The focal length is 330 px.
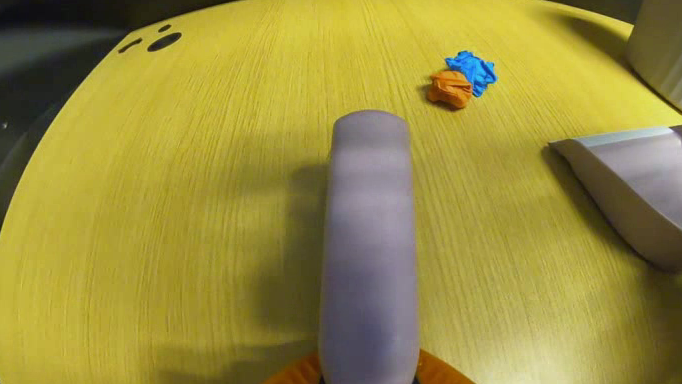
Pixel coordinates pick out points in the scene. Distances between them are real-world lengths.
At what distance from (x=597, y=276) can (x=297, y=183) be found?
0.21 metres

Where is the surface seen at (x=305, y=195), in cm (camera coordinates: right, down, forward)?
(-2.2, 0.2, 19.6)

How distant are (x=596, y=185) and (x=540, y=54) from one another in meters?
0.21

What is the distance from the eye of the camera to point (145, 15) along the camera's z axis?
15.66 inches

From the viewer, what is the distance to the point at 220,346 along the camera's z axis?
0.14 m

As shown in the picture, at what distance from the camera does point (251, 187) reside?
20.3 cm

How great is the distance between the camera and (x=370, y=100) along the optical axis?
0.24 meters

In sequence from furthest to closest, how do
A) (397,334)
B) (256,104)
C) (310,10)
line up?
1. (310,10)
2. (256,104)
3. (397,334)

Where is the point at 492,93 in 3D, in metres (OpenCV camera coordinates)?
(0.128, -0.099, 0.242)

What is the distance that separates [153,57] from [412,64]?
1.075ft

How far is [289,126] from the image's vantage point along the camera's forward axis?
0.761 ft

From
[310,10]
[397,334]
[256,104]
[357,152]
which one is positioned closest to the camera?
[397,334]

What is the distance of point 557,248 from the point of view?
6.36 inches

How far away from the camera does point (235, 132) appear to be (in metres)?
0.23

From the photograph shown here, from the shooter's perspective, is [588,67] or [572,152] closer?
[572,152]

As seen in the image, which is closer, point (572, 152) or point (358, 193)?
point (358, 193)

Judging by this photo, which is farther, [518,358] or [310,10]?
[310,10]

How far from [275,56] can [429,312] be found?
28.9 cm

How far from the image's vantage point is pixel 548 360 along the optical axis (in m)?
0.12

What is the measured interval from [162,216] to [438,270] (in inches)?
7.15

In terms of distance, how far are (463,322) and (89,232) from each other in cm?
27.1

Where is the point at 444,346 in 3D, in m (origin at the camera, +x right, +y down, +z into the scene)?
(0.052, 0.089, 0.139)

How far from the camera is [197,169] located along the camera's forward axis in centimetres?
21.5
